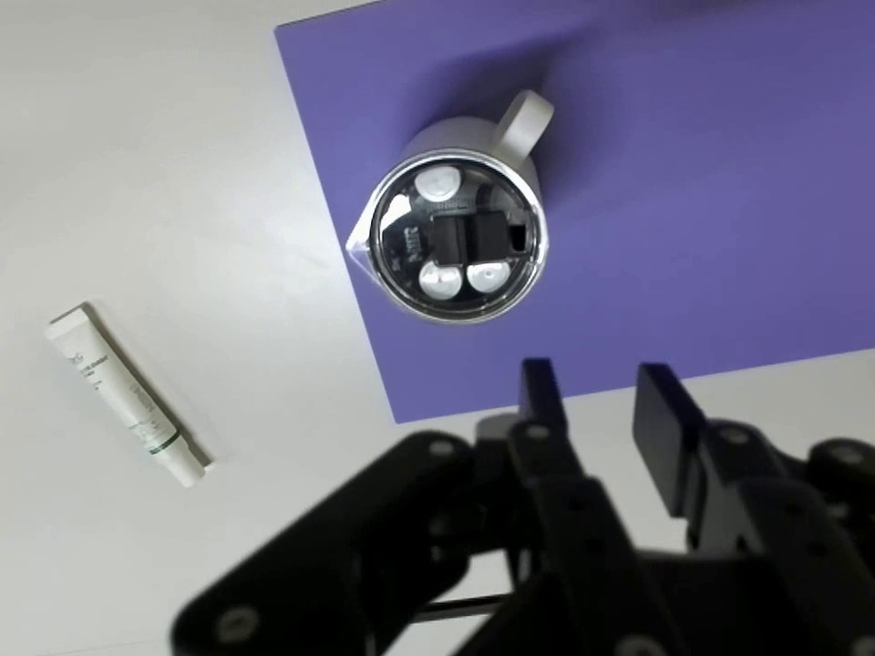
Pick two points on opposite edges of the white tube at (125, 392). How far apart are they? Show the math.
Physical size ≈ 14.2 cm
Edges: (60, 318), (200, 477)
Size in pixels = sqrt((200 - 60)^2 + (477 - 318)^2) = 212 px
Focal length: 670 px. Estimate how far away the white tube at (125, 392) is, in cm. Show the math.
Distance from the camera = focal length * physical size / size in pixels = 670 * 14.2 / 212 = 44.9 cm
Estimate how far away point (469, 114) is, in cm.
37.6
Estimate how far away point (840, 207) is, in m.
0.391
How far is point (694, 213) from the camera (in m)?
0.396
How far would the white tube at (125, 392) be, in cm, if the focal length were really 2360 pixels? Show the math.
Distance from the camera = focal length * physical size / size in pixels = 2360 * 14.2 / 212 = 158.1 cm
